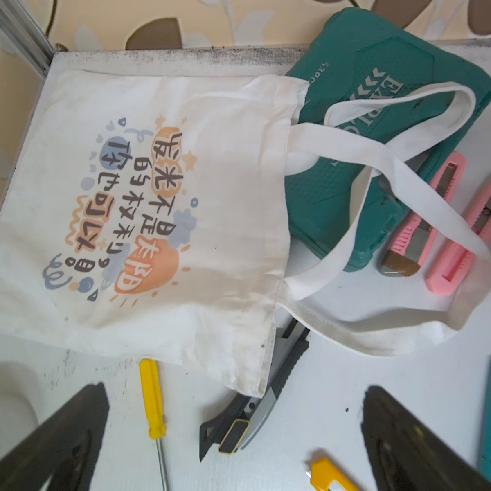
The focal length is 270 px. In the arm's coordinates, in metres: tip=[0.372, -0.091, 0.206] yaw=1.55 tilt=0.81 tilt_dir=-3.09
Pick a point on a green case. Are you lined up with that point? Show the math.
Green case: at (363, 58)
Spot straight below the gripper: (245, 368)
Offset right in the image ~ 0.135 m
Offset up in the image ~ 0.295 m
Image right, in the arm's axes = (cos(yaw), sin(yaw)) = (cos(1.55), sin(1.55)) = (0.021, 1.000)
Image up, in the arm's axes = (-sin(yaw), cos(yaw)) = (-1.000, 0.021)
Move = offset right * image right + offset up * image up = 0.135 * (0.021, 1.000) + 0.295 * (-1.000, 0.021) = (-0.292, 0.141) m
New position = tip + move = (0.372, -0.091) + (-0.292, 0.141) = (0.080, 0.050) m
Length of the move = sqrt((-0.292)**2 + 0.141**2) = 0.324 m
Lined up (within 0.02 m)? 0.324 >= 0.02, so no
